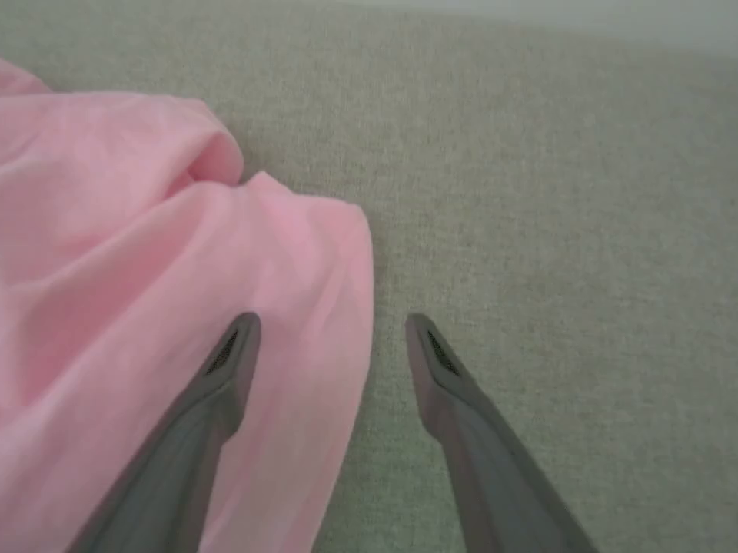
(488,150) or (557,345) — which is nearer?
(557,345)

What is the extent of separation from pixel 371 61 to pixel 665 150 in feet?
0.51

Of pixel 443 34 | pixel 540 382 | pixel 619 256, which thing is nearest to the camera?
pixel 540 382

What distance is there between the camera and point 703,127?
0.693 ft

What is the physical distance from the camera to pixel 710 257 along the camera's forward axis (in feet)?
0.57

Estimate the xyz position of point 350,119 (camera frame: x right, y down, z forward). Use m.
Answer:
(-0.009, -0.076, 0.189)

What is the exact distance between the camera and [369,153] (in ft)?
0.59

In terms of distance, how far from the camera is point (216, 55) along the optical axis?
0.673 ft

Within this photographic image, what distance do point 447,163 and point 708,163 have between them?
13.3cm

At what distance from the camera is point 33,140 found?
0.459ft

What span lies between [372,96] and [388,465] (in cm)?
17.1

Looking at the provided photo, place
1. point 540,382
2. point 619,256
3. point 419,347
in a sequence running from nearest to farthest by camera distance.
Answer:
point 419,347 → point 540,382 → point 619,256

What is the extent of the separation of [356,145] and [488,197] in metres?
0.07

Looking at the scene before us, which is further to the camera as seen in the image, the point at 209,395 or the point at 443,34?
the point at 443,34

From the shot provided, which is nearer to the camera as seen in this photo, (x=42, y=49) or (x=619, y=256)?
(x=619, y=256)

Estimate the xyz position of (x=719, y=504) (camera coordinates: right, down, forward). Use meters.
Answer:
(0.124, 0.080, 0.132)

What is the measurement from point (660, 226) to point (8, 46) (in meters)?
0.35

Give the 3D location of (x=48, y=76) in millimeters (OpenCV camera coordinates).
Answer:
(-168, -106, 188)

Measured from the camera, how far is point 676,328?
15.8cm

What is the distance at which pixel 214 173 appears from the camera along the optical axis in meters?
0.15

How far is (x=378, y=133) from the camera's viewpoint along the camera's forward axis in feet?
0.61

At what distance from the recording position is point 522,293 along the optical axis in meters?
0.16

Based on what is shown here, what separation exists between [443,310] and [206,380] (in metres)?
0.10
